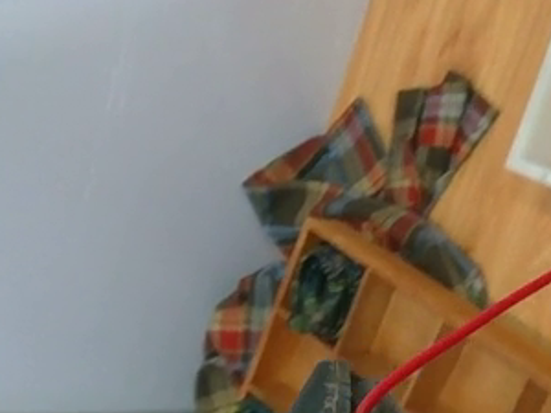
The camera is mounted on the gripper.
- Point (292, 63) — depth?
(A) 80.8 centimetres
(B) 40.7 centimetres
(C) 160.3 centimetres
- A
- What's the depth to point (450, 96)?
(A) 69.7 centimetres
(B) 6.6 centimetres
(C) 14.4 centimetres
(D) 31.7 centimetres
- A
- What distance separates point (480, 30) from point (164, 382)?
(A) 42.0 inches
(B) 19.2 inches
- B
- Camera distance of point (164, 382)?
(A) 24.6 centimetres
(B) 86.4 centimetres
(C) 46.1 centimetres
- B
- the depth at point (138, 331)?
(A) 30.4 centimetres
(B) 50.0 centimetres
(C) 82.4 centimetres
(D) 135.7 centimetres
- C
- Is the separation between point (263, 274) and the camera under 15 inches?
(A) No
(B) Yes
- A
